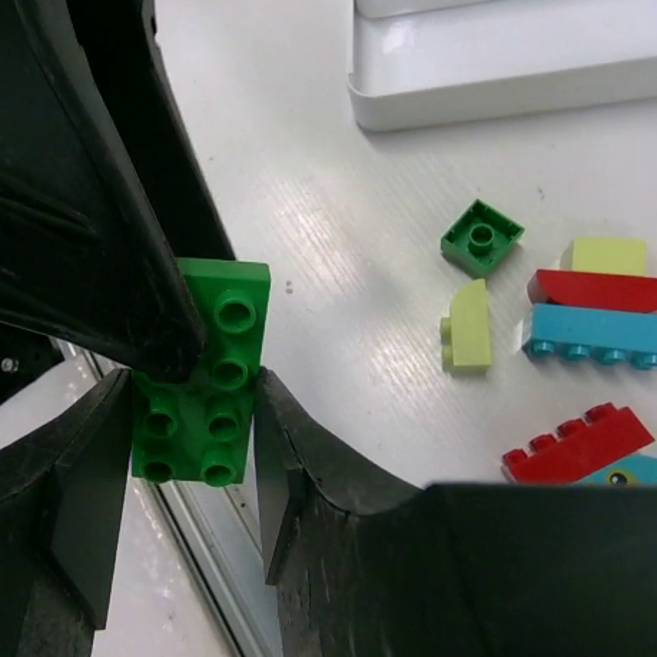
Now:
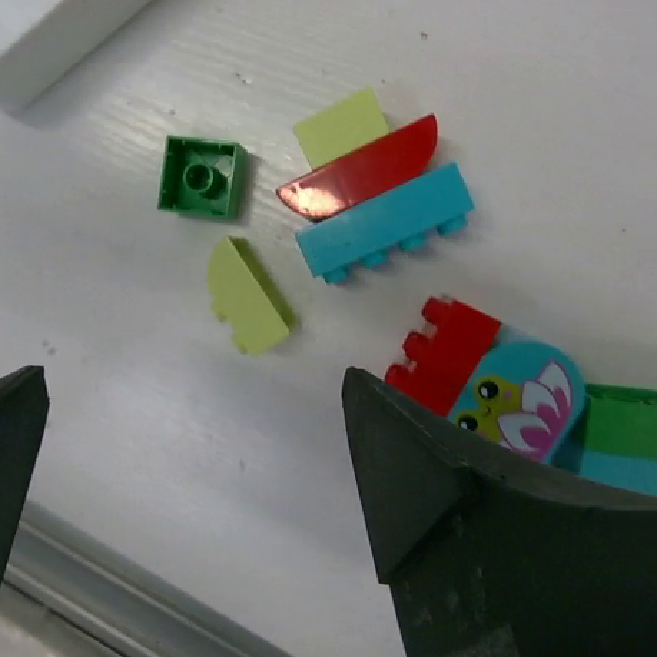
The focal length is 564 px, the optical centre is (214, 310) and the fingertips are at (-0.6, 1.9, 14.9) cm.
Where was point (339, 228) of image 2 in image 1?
[566, 315]
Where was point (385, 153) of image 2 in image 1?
[630, 287]
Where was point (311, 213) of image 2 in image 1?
[551, 296]
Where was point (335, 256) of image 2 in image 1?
[552, 333]
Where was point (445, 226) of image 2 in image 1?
[641, 357]
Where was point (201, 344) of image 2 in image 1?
[414, 344]
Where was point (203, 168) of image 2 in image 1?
[488, 232]
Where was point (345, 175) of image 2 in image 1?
[592, 285]
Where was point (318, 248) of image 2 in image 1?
[543, 320]
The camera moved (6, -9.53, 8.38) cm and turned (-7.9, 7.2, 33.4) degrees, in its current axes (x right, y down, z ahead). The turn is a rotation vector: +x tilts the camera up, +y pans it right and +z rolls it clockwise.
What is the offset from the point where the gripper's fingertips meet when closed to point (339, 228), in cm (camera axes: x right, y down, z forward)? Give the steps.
In image 1: (566, 315)
Lens distortion: small
Without the rotation = (566, 315) rotated by (7.9, -7.2, -33.4) degrees = (413, 74)
Disparity in y = 74 - 228 = -154 px
Pixels from centre = 74 - 310 = -236 px
Depth = (focal length * move down - pixels from centre * move ahead) / disparity = (564 * (-9.53) - (-236) * 8.38) / (-154) = (-5374.92 - (-1977.68)) / (-154) = -3397.24 / (-154) = 22.1 cm
Right of the camera = (x - centre x) * depth / focal length = (339 - 214) * 22.1 / 564 = 4.9 cm
Down from the camera = (y - centre y) * depth / focal length = (228 - 310) * 22.1 / 564 = -3.2 cm
Offset = (right, down, depth) - fingertips = (4.9, -3.2, 22.1) - (-0.6, 1.9, 14.9) = (5.5, -5.1, 7.2) cm
Between the fingers? no
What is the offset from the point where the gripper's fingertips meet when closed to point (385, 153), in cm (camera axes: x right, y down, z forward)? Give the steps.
In image 1: (630, 287)
Lens distortion: small
Without the rotation = (630, 287) rotated by (7.9, -7.2, -33.4) degrees = (449, 17)
Disparity in y = 17 - 153 = -136 px
Pixels from centre = 17 - 310 = -293 px
Depth = (focal length * move down - pixels from centre * move ahead) / disparity = (564 * (-9.53) - (-293) * 8.38) / (-136) = (-5374.92 - (-2455.34)) / (-136) = -2919.58 / (-136) = 21.5 cm
Right of the camera = (x - centre x) * depth / focal length = (385 - 214) * 21.5 / 564 = 6.5 cm
Down from the camera = (y - centre y) * depth / focal length = (153 - 310) * 21.5 / 564 = -6.0 cm
Offset = (right, down, depth) - fingertips = (6.5, -6.0, 21.5) - (-0.6, 1.9, 14.9) = (7.1, -7.9, 6.6) cm
Between the fingers? no
